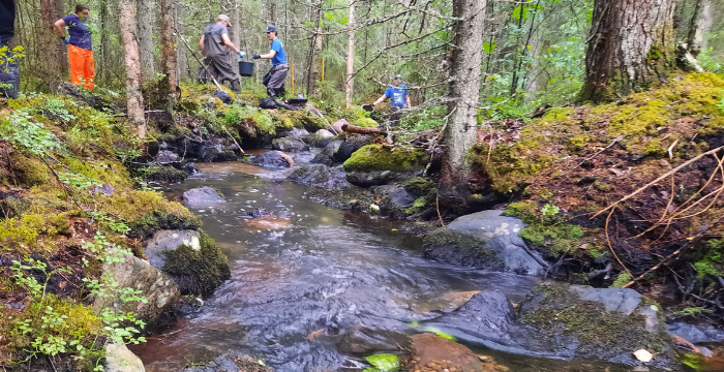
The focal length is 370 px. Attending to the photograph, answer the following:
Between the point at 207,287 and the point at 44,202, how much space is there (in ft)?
5.54

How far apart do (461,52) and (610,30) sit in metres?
2.41

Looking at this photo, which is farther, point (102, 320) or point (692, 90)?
point (692, 90)

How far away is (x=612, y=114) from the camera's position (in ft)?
18.7

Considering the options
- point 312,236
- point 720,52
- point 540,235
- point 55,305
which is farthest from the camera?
point 720,52

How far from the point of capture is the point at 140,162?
729 centimetres

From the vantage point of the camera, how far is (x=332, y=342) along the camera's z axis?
345 centimetres

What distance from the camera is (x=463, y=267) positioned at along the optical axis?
17.3 ft

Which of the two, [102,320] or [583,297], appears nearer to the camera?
[102,320]

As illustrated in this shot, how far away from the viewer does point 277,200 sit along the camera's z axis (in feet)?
27.0

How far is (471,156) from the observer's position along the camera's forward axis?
6277 mm

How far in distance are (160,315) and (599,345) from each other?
3906 millimetres

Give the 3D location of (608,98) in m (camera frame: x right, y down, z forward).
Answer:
(4.01, -1.42, 6.06)

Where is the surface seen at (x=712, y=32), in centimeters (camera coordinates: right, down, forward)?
(1079, -473, 1148)

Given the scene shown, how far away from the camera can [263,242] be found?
5.82m

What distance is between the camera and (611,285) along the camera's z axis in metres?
4.29

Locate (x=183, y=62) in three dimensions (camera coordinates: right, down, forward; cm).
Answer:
(-1016, -704, 2122)

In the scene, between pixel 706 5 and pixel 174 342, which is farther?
pixel 706 5

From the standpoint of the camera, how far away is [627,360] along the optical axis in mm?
3096

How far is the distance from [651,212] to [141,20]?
37.9 feet

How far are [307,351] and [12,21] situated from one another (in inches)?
244

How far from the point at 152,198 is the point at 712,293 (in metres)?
6.04

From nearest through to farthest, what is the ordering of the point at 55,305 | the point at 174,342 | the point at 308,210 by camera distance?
the point at 55,305 < the point at 174,342 < the point at 308,210
